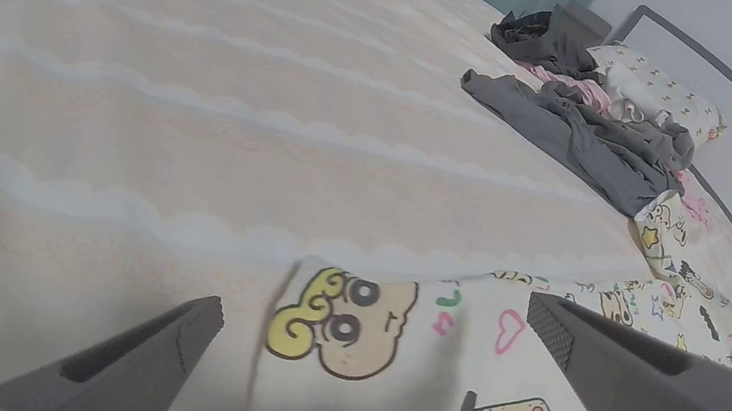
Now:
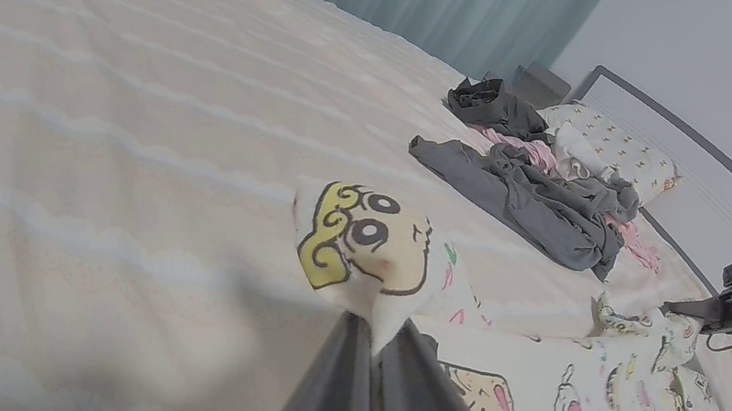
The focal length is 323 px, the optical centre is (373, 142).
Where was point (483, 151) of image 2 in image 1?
[536, 89]
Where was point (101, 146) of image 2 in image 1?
[102, 90]
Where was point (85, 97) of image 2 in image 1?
[85, 39]
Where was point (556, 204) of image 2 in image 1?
[618, 147]
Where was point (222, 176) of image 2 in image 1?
[253, 116]
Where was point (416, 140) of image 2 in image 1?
[469, 74]
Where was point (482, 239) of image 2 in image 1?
[549, 184]
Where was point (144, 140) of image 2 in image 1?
[156, 79]
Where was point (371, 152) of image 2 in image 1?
[422, 86]
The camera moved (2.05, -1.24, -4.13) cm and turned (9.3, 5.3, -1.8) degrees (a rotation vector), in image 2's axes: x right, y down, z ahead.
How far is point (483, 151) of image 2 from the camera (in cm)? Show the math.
In image 1: (536, 89)
Lens distortion: too large to triangulate
Depth by eye ≈ 54.8 cm
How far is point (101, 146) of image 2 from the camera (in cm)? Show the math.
In image 1: (102, 90)
Lens distortion: too large to triangulate
Depth by eye ≈ 16.2 cm
